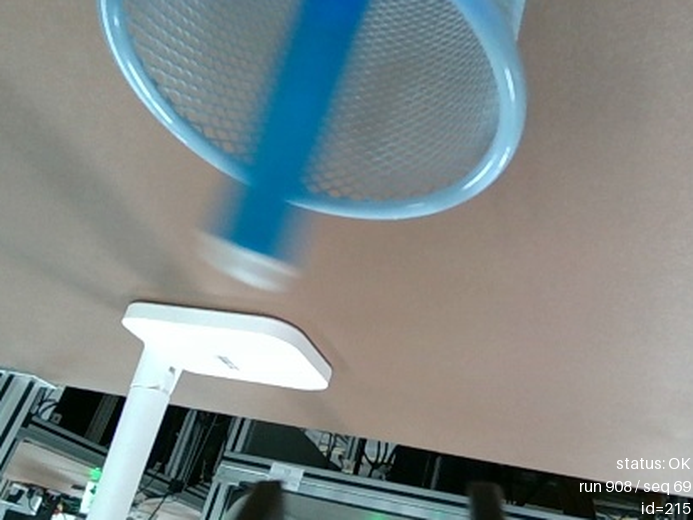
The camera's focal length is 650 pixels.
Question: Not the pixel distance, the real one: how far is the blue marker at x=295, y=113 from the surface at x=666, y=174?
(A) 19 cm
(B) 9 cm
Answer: (A)

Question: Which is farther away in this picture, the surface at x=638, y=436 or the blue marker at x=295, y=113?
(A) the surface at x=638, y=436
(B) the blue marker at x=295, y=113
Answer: (A)

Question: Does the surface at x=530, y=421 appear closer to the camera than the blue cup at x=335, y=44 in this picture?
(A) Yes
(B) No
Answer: (B)

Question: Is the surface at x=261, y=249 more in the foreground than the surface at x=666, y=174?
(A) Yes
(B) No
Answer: (A)

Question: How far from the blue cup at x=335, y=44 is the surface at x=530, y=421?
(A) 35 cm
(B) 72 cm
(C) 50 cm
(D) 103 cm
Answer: (C)

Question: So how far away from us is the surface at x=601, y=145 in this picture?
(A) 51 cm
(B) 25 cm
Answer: (B)

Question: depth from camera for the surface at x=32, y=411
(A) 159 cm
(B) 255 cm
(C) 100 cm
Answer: (C)

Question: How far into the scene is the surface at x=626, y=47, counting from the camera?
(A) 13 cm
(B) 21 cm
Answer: (B)

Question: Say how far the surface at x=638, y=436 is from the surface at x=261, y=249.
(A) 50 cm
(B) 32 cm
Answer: (A)

